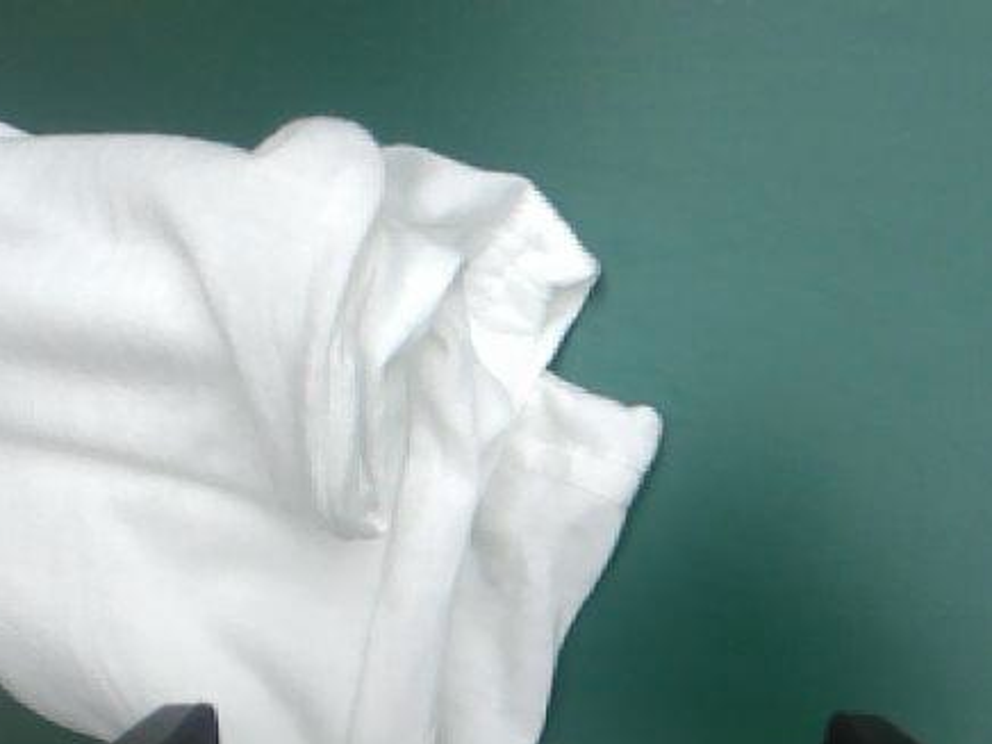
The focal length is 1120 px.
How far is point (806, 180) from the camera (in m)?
0.220
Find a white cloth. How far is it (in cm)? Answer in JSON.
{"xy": [162, 419], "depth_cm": 22.1}
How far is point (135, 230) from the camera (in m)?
0.221
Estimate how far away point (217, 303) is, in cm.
21.4
